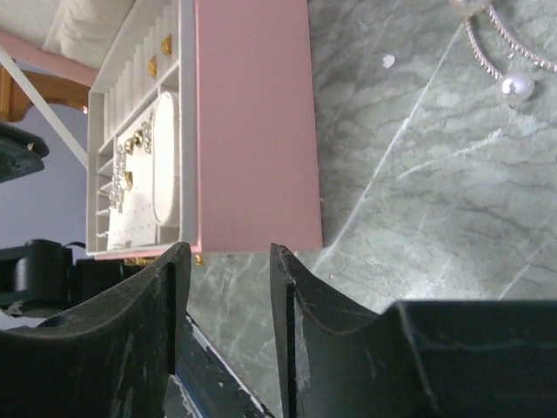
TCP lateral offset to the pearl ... right 0.101 m
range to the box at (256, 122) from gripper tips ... 0.081 m
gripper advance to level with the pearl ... 0.035 m
